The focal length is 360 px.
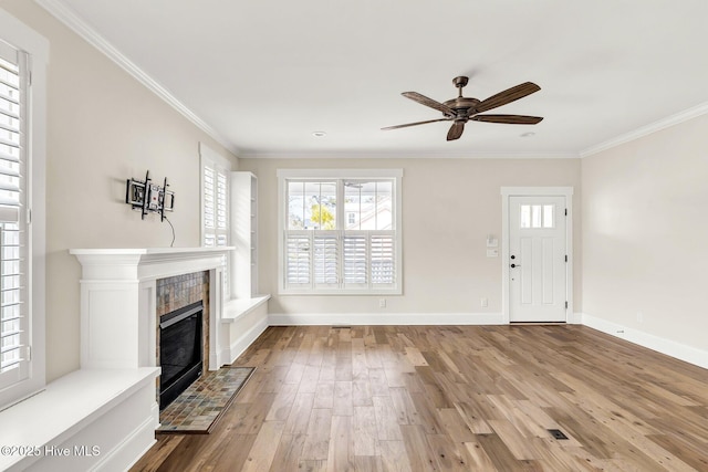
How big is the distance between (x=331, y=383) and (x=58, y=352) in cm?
202

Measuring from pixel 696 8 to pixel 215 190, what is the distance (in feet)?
14.5

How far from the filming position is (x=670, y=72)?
2830 millimetres

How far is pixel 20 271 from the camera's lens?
1.78 m

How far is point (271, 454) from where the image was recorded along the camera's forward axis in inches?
85.7

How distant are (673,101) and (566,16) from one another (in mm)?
2246

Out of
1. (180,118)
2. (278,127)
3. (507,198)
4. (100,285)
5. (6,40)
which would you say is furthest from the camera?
(507,198)

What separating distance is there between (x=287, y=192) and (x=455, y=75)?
3.27 m

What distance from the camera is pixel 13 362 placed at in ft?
5.71

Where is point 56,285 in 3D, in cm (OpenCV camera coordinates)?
(-165, 28, 202)

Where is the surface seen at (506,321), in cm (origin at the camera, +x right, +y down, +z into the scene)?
(228, 128, 546)

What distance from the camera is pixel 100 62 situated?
7.88 ft

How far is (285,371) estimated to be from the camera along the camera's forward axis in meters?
3.55

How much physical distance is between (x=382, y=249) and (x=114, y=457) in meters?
4.07

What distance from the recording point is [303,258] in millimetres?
5496

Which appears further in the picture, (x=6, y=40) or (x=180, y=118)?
(x=180, y=118)

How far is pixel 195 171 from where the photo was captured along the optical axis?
390cm

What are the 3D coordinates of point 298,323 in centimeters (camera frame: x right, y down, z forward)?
(-84, 131, 546)

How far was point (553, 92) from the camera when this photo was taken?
10.5 ft

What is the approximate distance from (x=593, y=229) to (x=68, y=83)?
6054 mm

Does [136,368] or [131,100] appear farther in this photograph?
[131,100]

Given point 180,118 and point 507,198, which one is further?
point 507,198

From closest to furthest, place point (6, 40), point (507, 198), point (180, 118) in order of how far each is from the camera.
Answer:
point (6, 40) → point (180, 118) → point (507, 198)
